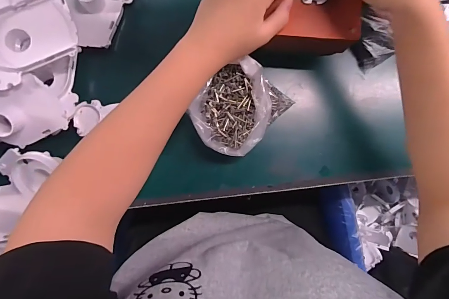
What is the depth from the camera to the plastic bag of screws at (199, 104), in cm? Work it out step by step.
Edges: (200, 137), (267, 87)
True size across the view: about 10.3 cm
Size in pixels = sqrt((267 - 200)^2 + (137 - 87)^2) = 84 px
Focal length: about 300 px
Distance = focal length * true size / size in pixels = 300 * 10.3 / 84 = 36.8 cm
